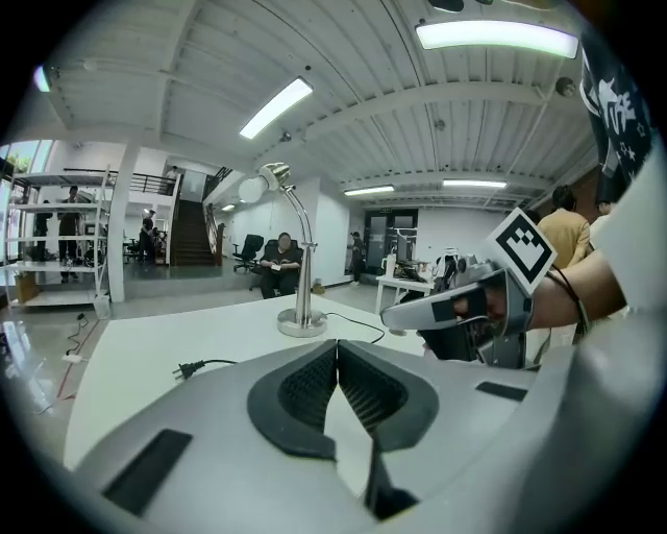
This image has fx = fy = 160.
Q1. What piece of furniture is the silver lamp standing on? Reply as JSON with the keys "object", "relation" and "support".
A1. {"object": "silver lamp", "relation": "on", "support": "white table"}

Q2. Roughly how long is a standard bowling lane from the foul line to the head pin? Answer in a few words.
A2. About 18 metres (60 feet)

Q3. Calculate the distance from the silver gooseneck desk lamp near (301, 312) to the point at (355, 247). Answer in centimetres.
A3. 446 cm.

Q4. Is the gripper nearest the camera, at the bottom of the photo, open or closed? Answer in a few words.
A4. Closed, or nearly so

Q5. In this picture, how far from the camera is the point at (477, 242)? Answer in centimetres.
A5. 336 cm.

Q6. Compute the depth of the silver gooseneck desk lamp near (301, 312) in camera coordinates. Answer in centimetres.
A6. 43 cm.

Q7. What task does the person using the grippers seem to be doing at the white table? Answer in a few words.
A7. Handling or plugging in a lamp

